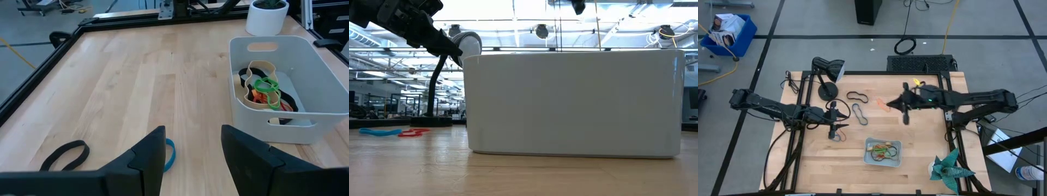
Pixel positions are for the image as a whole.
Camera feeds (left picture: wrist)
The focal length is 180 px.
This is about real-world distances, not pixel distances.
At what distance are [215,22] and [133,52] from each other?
293mm

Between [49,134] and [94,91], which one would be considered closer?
[49,134]

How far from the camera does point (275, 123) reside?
0.249 meters

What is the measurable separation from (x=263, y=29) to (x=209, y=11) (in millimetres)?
209

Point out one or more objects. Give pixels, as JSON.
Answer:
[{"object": "blue band", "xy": [170, 155]}, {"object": "black band", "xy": [64, 155]}]

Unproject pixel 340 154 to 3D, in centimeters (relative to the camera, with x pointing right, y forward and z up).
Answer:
(23.1, 24.6, -7.7)

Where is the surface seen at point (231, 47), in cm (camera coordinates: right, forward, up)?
(11.1, 35.1, 10.5)

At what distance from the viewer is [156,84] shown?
0.391 metres

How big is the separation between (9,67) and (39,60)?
1.148 feet

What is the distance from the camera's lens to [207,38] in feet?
1.699

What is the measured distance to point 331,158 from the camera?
0.798 ft

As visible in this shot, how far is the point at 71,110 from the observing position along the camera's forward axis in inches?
14.04

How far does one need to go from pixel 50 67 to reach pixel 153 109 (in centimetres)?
34.7

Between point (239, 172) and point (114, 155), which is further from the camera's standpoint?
point (114, 155)

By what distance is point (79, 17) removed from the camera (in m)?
3.085

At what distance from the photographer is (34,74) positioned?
0.443 meters

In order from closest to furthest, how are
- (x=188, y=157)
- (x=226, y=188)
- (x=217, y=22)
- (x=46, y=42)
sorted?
1. (x=226, y=188)
2. (x=188, y=157)
3. (x=217, y=22)
4. (x=46, y=42)

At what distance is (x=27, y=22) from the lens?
10.482ft
